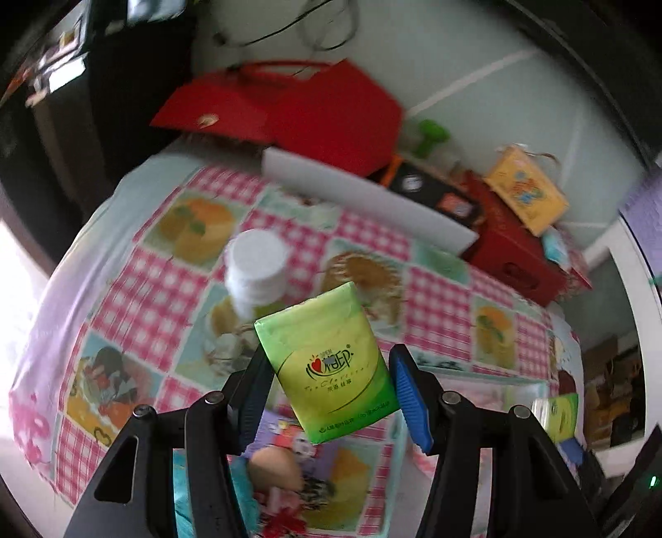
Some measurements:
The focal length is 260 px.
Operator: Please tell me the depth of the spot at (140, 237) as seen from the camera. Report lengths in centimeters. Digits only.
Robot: 26.5
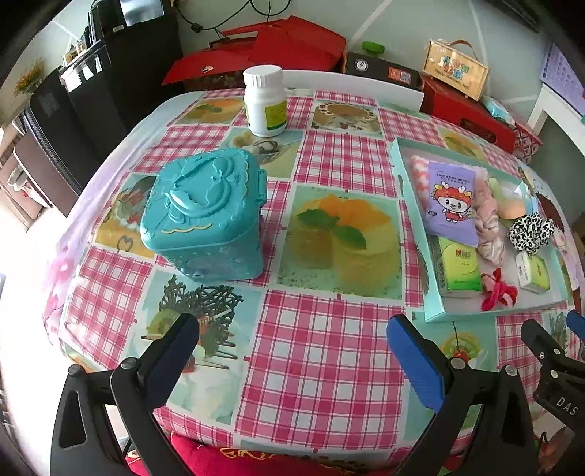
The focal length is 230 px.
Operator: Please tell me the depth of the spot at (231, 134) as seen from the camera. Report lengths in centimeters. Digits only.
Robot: 29.7
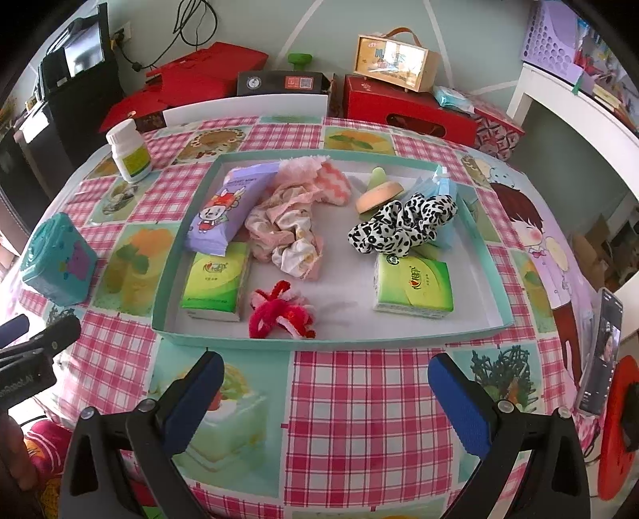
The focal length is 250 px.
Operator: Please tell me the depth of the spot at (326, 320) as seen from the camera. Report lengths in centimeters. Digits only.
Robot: 18.5
